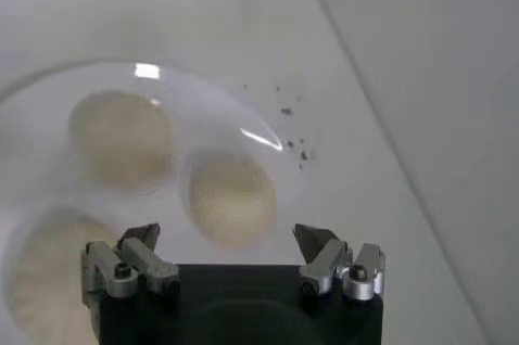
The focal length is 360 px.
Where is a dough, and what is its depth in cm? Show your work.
Location: (232, 196)
Edges: (216, 159), (249, 243)
Apparent size = sqrt((249 - 216)^2 + (243 - 159)^2) = 90 px
True size: about 8.4 cm
Depth = focal length * true size / apparent size = 360 * 8.4 / 90 = 33.6 cm
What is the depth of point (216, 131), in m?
0.349
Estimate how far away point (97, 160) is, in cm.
29.9
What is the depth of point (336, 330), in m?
0.130
